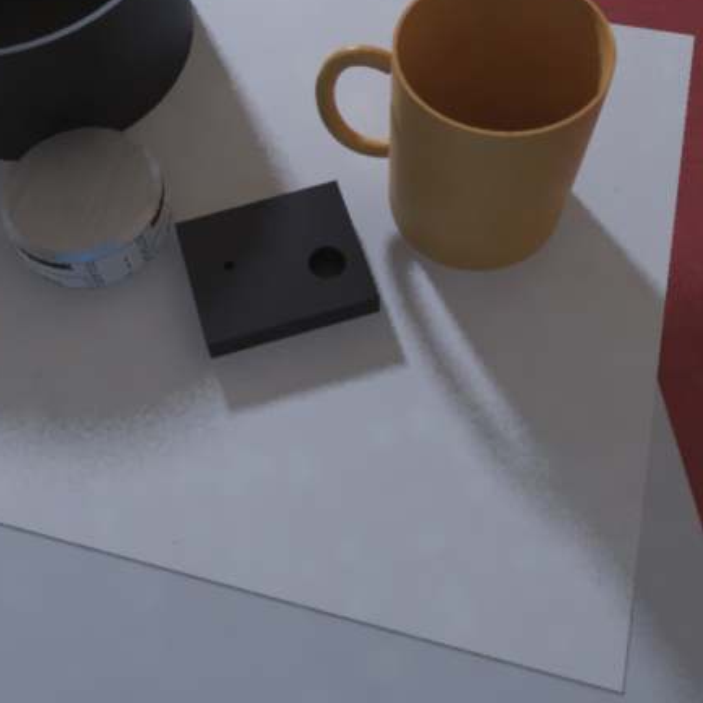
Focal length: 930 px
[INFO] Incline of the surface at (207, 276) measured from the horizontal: 0 deg
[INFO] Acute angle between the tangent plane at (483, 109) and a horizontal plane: 88 deg
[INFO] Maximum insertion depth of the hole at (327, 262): 1.2 cm
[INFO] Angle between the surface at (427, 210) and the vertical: 1 deg
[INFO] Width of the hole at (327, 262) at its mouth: 1.9 cm
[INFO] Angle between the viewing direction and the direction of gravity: 25 deg
